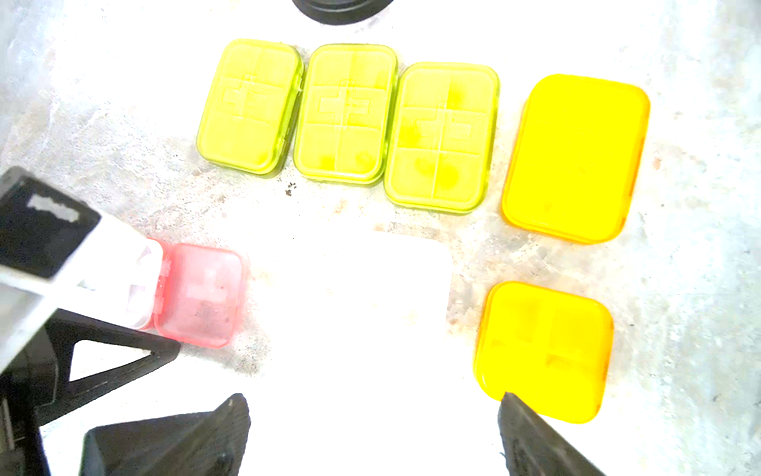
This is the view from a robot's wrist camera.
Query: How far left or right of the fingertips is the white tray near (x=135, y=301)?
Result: It comes to 19.8 cm to the left.
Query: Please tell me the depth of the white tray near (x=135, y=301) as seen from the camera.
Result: Close to 22.5 cm.
